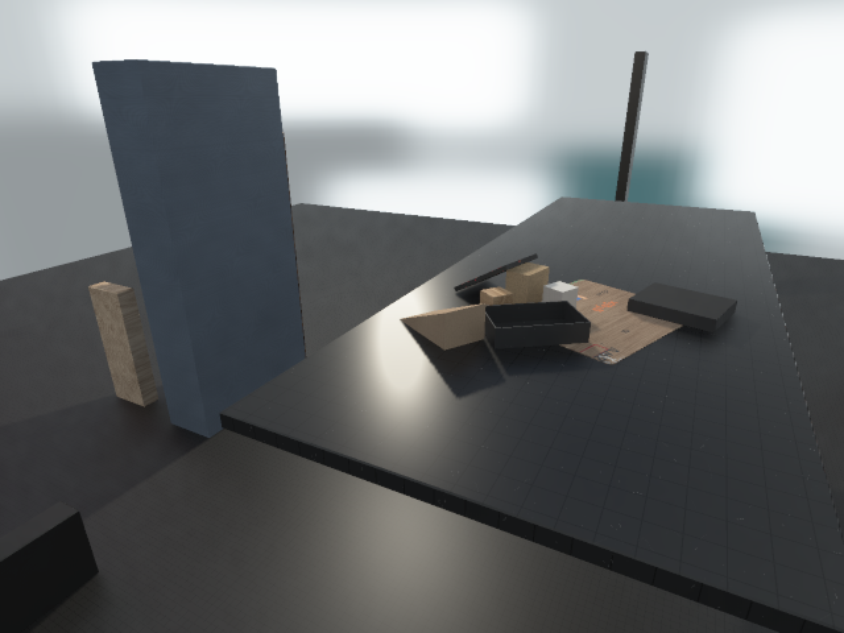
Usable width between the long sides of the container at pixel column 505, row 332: 4.0in
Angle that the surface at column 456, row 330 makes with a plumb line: 0°
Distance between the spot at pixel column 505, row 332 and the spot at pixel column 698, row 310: 15.5in
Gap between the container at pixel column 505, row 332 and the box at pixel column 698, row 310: 5.6in
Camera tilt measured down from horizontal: 23°
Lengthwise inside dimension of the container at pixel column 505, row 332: 6.6in
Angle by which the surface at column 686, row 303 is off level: 0°
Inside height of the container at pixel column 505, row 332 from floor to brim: 1.4in
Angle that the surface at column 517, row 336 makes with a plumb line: 0°
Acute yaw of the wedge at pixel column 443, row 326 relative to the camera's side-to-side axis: 59°
